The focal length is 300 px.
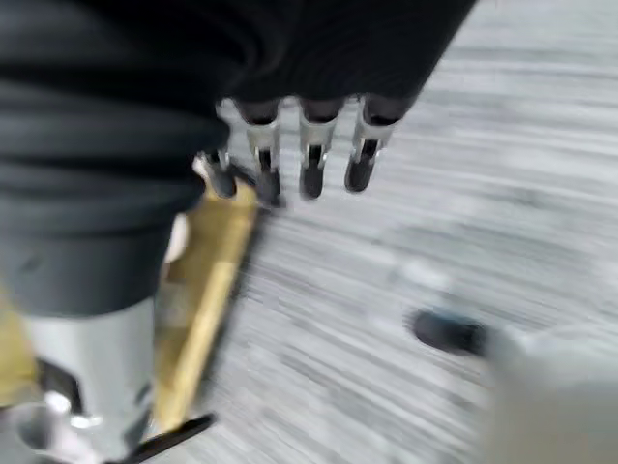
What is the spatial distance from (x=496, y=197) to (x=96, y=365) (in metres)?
0.578

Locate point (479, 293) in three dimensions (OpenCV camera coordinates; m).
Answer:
(0.278, 0.102, 0.512)

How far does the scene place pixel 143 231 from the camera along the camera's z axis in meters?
0.103

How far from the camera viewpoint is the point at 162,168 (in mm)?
87

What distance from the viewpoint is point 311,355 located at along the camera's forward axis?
0.594m

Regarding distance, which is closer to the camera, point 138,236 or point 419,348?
point 138,236

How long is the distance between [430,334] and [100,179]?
1.738 feet

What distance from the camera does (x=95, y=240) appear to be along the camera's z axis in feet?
0.315

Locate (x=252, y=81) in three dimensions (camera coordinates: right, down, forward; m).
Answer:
(-0.013, -0.034, 0.071)

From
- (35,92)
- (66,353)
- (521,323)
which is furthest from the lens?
(521,323)

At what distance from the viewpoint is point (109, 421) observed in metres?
0.193

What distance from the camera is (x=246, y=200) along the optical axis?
1.885 ft

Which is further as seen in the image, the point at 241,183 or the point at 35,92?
the point at 241,183

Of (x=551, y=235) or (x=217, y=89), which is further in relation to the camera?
(x=551, y=235)

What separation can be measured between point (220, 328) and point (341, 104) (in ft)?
2.180

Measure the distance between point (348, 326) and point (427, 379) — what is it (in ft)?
0.508

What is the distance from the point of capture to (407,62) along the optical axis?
2.84 inches

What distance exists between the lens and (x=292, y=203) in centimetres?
66.2

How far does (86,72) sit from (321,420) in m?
0.641

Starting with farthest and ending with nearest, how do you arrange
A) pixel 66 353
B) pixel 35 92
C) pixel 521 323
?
pixel 521 323 → pixel 66 353 → pixel 35 92

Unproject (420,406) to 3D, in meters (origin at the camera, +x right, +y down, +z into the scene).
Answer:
(0.186, 0.293, 0.511)

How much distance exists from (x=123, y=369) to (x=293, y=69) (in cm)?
19.2

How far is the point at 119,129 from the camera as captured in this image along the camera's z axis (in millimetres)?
71
